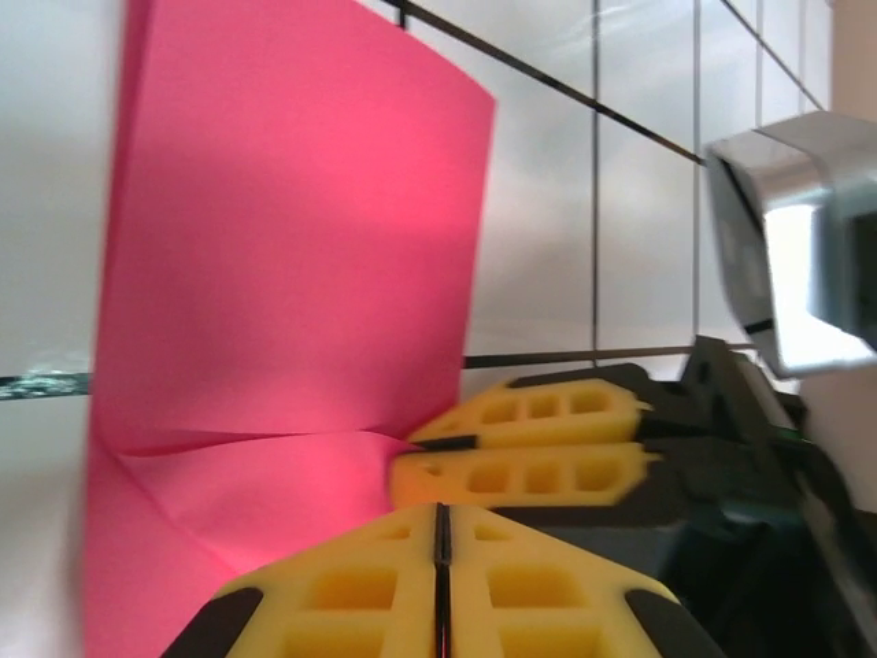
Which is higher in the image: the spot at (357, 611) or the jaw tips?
The jaw tips are higher in the image.
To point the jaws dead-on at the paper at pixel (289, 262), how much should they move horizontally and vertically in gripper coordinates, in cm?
You'd move 3.6 centimetres left and 3.1 centimetres up.
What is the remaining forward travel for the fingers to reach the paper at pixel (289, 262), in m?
About 0.052 metres along the axis.
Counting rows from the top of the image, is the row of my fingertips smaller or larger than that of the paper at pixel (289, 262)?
The row number is larger for the fingertips.
